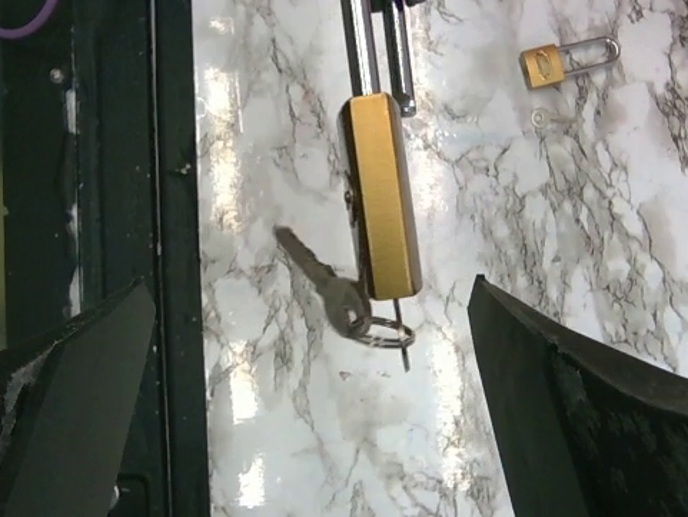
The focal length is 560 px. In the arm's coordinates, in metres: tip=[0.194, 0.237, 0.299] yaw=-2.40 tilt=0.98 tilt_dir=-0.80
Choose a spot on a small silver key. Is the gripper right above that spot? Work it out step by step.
Small silver key: pixel (348, 308)
Spot straight below the gripper: (341, 291)
Error right in the picture ≈ 0.004 m
Error up in the picture ≈ -0.013 m
Picture right, in the arm's axes = (cos(yaw), sin(yaw)) = (cos(-2.40), sin(-2.40)) = (-0.737, -0.675)
Picture up, in the arm's axes = (-sin(yaw), cos(yaw)) = (0.675, -0.737)
Move = error right × picture right + error up × picture up = 0.004 × (-0.737, -0.675) + (-0.013) × (0.675, -0.737) = (-0.012, 0.007) m
Goal = tip + move = (0.194, 0.237) + (-0.012, 0.007) = (0.182, 0.244) m
Distance to move = √((-0.012)² + 0.007²) = 0.014 m
Lined up (within 0.02 m)? 0.014 < 0.02, so yes
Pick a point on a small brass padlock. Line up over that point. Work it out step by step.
Small brass padlock: pixel (545, 69)
Spot straight below the gripper: (341, 291)
Error right in the picture ≈ 0.159 m
Error up in the picture ≈ 0.166 m
Picture right, in the arm's axes = (cos(yaw), sin(yaw)) = (cos(-2.40), sin(-2.40)) = (-0.737, -0.675)
Picture up, in the arm's axes = (-sin(yaw), cos(yaw)) = (0.675, -0.737)
Move = error right × picture right + error up × picture up = 0.159 × (-0.737, -0.675) + 0.166 × (0.675, -0.737) = (-0.005, -0.230) m
Goal = tip + move = (0.194, 0.237) + (-0.005, -0.230) = (0.189, 0.007) m
Distance to move = √((-0.005)² + (-0.230)²) = 0.230 m
Lined up before moving (within 0.02 m)? 0.230 ≥ 0.02, so no
